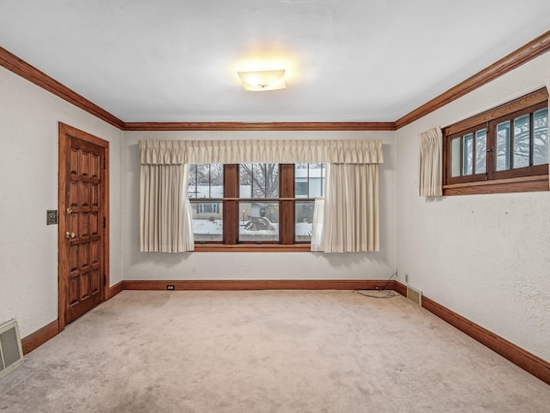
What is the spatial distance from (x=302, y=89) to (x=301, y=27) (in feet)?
3.98

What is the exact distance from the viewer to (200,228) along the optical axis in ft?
16.7

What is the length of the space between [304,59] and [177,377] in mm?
2699

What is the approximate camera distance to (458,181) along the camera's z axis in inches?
142

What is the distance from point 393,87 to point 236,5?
80.9 inches

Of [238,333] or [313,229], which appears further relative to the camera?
[313,229]

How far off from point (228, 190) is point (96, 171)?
1784 millimetres

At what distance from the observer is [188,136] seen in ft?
16.1

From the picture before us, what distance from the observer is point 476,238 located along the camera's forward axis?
3.19 meters

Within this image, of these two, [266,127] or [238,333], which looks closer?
[238,333]

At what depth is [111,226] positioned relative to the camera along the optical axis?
454cm

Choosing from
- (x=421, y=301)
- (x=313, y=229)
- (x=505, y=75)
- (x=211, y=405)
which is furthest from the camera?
(x=313, y=229)

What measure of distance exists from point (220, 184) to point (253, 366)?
2991 mm

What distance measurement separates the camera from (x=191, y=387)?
2.34 metres

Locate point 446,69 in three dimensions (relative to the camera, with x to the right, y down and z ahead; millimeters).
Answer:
(1537, -1226, 2963)

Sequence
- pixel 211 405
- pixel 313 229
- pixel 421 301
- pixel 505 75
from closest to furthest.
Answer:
pixel 211 405
pixel 505 75
pixel 421 301
pixel 313 229

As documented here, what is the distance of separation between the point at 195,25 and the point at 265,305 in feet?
10.5

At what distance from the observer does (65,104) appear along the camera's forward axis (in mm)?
3414

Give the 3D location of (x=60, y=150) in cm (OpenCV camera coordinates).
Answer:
(-219, -57, 332)

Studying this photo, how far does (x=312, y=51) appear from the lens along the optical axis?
8.49 feet

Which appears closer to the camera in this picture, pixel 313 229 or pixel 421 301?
pixel 421 301

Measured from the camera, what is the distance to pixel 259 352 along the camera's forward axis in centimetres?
289

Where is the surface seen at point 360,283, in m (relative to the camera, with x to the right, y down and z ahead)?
(1.28, 1.15, 4.92)
